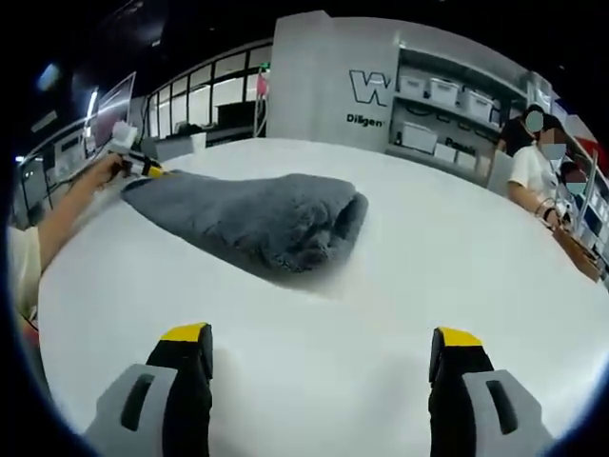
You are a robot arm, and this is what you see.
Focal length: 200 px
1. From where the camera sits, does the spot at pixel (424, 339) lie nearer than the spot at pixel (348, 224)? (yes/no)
yes
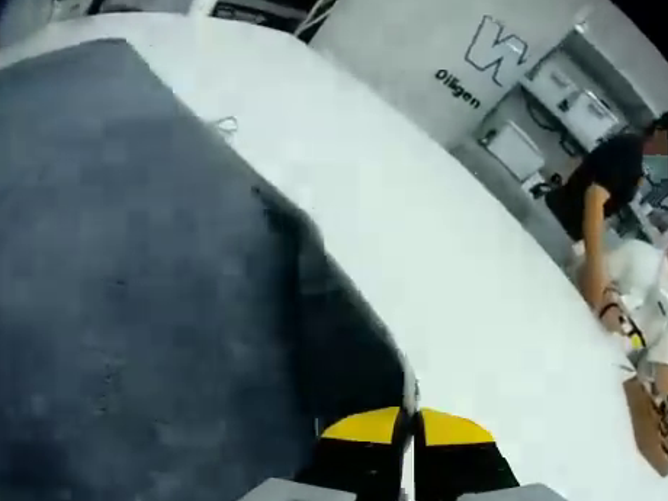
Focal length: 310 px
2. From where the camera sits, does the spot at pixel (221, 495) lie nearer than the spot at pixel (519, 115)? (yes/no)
yes
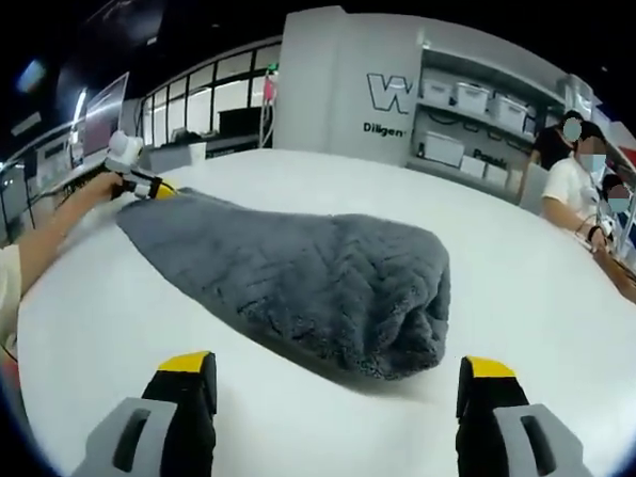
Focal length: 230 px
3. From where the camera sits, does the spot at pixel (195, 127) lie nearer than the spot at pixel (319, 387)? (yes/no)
no
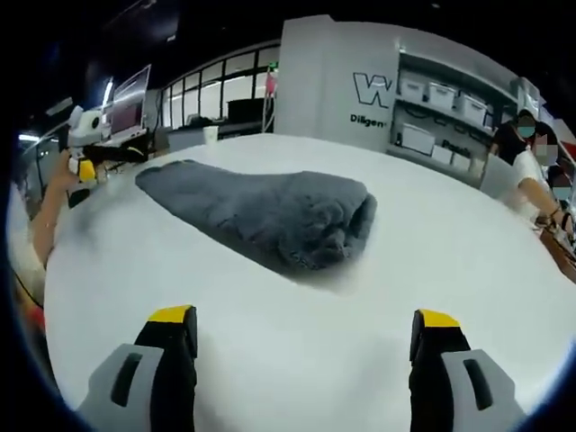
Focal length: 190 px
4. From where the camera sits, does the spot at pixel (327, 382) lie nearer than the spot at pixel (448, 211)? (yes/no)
yes
